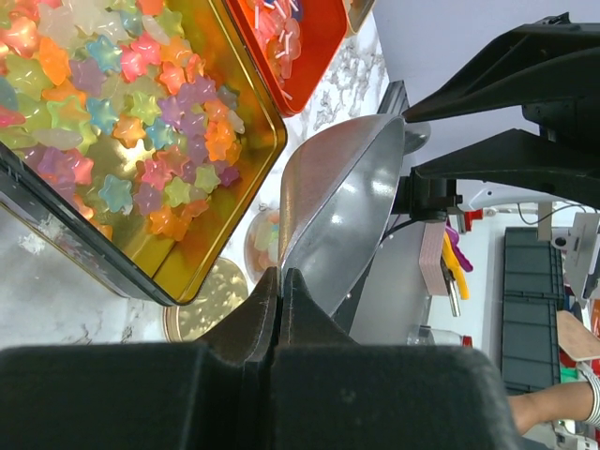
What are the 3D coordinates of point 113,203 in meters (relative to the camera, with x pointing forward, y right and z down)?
(0.221, -0.114, -0.016)

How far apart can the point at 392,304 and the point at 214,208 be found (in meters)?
0.55

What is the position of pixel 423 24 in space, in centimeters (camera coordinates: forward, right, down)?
(66.4, 22.0, -37.4)

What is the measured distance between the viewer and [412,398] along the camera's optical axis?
0.03 metres

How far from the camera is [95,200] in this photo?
0.690 ft

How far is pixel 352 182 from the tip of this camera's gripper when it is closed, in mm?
86

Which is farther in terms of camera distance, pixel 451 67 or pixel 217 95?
pixel 451 67

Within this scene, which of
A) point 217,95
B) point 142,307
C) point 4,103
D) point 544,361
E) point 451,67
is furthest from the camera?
point 544,361

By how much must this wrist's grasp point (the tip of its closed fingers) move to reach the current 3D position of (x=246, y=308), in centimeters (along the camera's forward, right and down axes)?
(-5.1, -0.9, 0.2)

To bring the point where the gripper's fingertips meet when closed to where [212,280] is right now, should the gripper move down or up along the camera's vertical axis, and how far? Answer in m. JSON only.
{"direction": "down", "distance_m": 0.022}

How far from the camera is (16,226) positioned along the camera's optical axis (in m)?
0.18

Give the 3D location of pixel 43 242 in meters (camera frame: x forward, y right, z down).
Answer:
(0.196, -0.140, 0.007)

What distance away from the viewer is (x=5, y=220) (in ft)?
0.59

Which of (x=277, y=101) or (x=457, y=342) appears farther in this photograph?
(x=457, y=342)

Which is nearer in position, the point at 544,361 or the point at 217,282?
the point at 217,282

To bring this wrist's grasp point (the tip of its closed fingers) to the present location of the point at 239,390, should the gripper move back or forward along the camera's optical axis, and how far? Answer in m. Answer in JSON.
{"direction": "back", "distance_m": 0.101}

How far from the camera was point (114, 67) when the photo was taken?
21.8 cm

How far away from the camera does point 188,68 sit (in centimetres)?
26.5

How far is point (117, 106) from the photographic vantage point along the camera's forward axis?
221 millimetres

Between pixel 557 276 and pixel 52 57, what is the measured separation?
2.91 meters

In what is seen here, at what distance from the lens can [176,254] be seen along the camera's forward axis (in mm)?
256

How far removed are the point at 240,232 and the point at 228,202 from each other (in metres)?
0.07

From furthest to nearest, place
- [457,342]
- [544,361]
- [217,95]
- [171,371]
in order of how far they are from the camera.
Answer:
[544,361], [457,342], [217,95], [171,371]

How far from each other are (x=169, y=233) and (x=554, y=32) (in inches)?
10.09

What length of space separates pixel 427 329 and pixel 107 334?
0.83 meters

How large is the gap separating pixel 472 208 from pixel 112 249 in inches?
18.74

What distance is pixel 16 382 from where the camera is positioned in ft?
0.10
